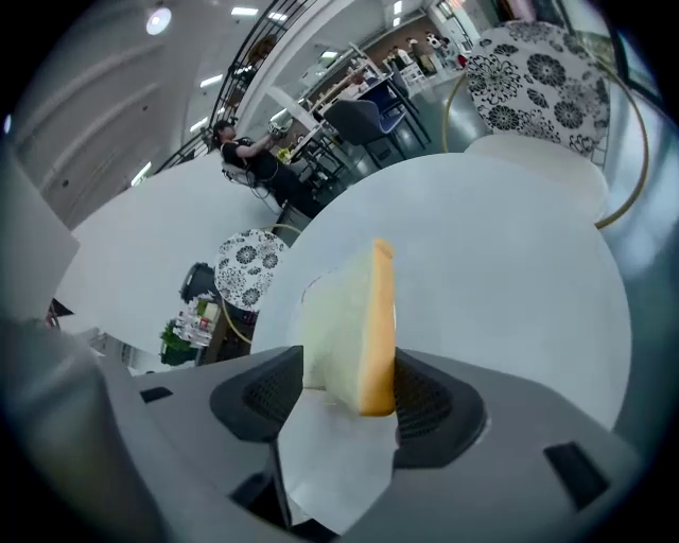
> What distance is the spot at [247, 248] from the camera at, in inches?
28.0in from the camera.
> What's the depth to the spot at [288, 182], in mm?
The spot at [288, 182] sits about 1441mm away.
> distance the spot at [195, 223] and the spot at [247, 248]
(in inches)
Just about 96.7in.
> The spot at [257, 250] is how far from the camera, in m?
Its depth is about 0.727m.
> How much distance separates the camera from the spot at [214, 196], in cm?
It's roughly 235.0cm from the lens.
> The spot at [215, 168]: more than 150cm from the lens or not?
Yes.
